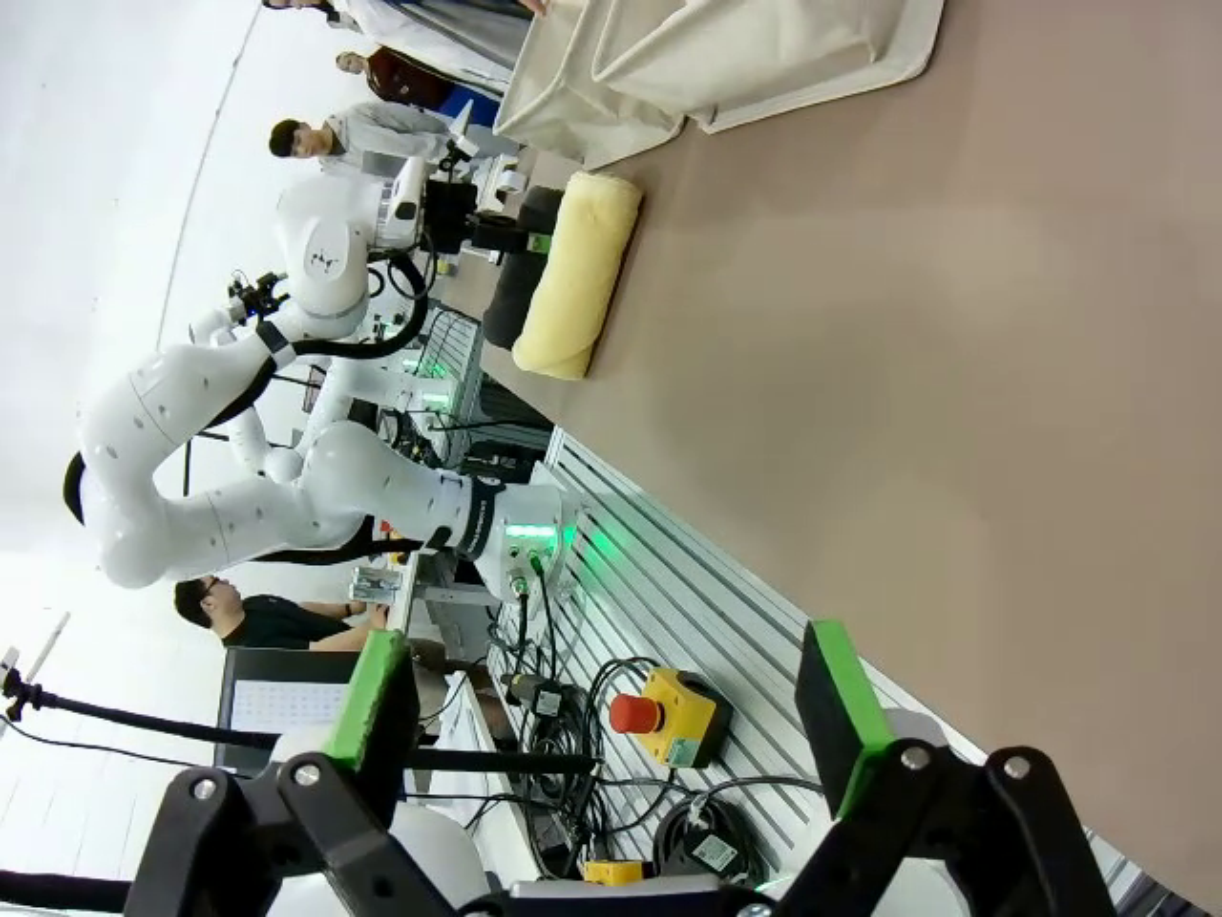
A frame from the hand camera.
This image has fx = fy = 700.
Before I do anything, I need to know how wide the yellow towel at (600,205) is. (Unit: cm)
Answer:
About 6.8 cm.
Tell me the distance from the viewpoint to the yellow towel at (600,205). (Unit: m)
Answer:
About 0.641 m.
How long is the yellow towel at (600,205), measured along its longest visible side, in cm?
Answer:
About 20.6 cm.
